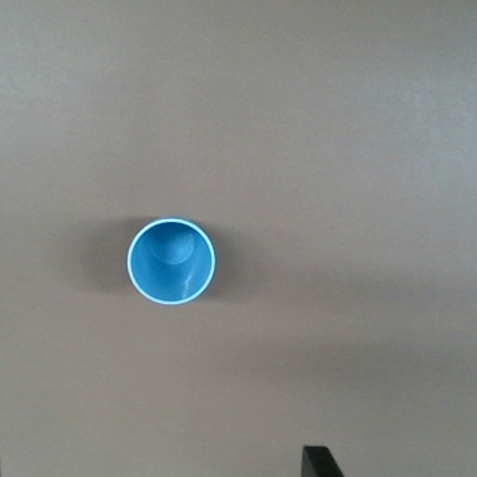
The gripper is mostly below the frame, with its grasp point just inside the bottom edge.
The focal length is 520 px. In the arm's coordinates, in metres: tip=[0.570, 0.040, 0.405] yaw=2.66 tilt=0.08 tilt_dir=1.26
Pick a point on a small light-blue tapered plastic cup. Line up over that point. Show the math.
Small light-blue tapered plastic cup: pixel (169, 254)
Going straight down, the gripper lands at: (170, 253)
Error right in the picture ≈ -0.001 m
Error up in the picture ≈ -0.002 m
Picture right, in the arm's axes = (cos(yaw), sin(yaw)) = (cos(2.66), sin(2.66)) = (-0.886, 0.463)
Picture up, in the arm's axes = (-sin(yaw), cos(yaw)) = (-0.463, -0.886)
Move = error right × picture right + error up × picture up = -0.001 × (-0.886, 0.463) + (-0.002) × (-0.463, -0.886) = (0.002, 0.001) m
Target = tip + move = (0.570, 0.040) + (0.002, 0.001) = (0.572, 0.041) m
Length of the move = √(0.002² + 0.001²) = 0.002 m
Already lined up (within 0.02 m)? 0.002 < 0.02, so yes
